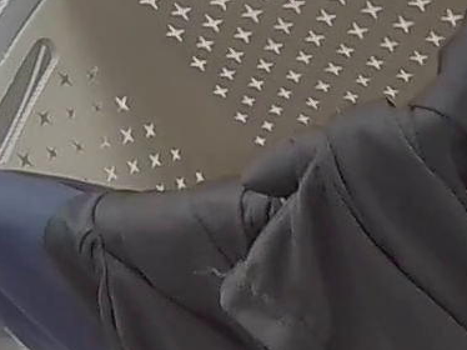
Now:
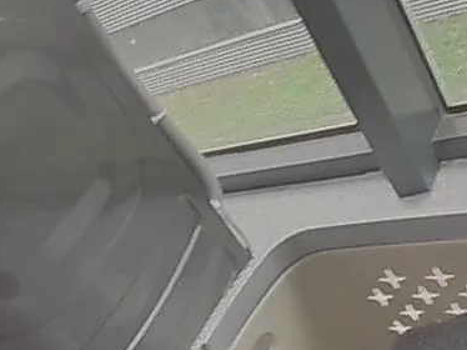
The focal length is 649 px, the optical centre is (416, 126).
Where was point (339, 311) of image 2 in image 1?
[114, 19]
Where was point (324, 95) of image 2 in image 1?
out of view
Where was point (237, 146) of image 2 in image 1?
out of view
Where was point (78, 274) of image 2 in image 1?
out of view
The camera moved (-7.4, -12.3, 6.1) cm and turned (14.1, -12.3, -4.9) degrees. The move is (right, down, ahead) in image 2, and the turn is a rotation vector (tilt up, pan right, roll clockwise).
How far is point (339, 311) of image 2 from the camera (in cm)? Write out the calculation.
Same point in image 1: (114, 19)
Lens distortion: too large to triangulate
Depth by eye ≈ 51.2 cm
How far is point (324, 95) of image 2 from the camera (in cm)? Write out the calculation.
Same point in image 1: out of view, so can't triangulate
Depth by eye ≈ 119.9 cm
